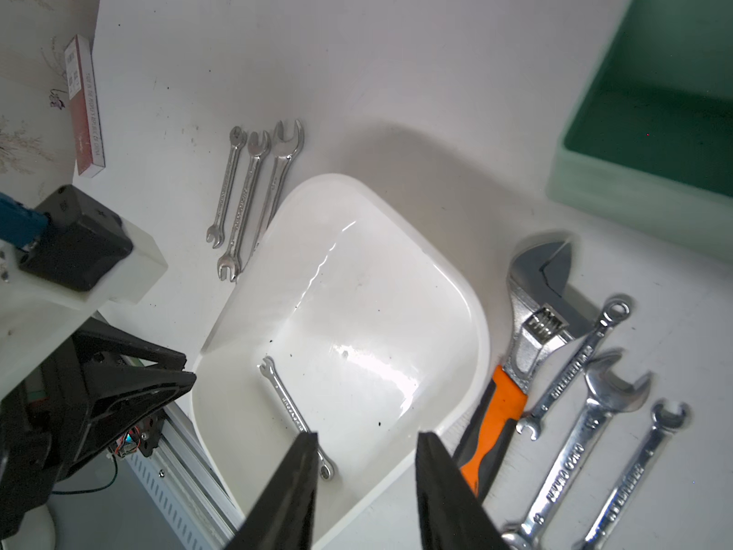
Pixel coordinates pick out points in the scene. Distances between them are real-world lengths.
The distance of pixel (670, 354) from pixel (254, 407) is about 11.7 in.
Seen from the camera, pixel (570, 398) lies at a depth of 7.6 in.
In the real scene, pixel (570, 398) and pixel (319, 502) are separated by 8.3 in, point to point.
The depth of pixel (304, 117) is 10.7 in.
In camera coordinates, pixel (319, 502) has a depth of 10.3 in.
Of pixel (478, 93) and pixel (254, 407), the more distant from the viewpoint is pixel (254, 407).
